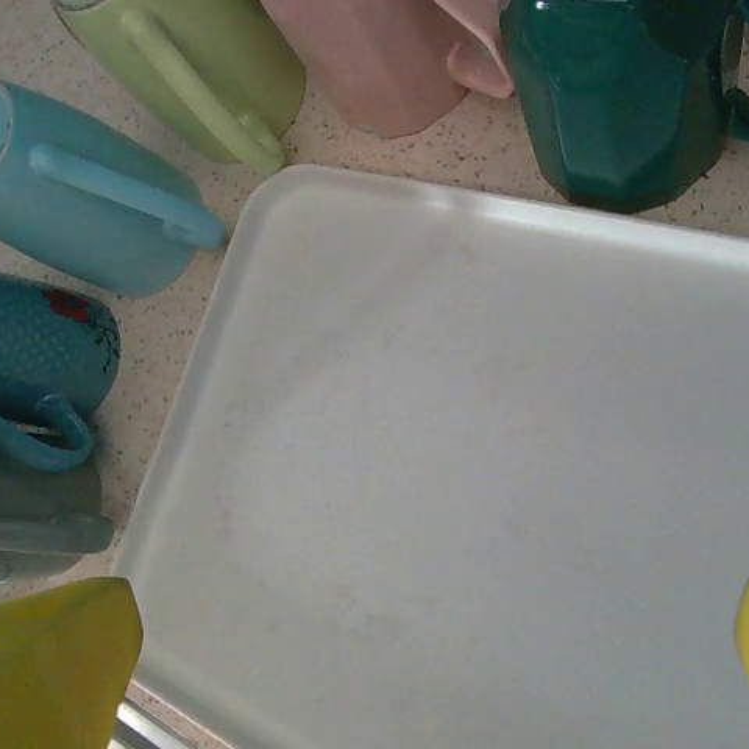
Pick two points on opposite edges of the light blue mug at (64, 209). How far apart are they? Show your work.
Actual size: about 7.5 cm
Endpoints: (39, 260), (107, 125)
Size in the image = sqrt((107 - 39)^2 + (260 - 125)^2) = 151 px
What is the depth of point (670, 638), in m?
0.225
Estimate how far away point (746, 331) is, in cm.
23.5
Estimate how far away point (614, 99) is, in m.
0.195
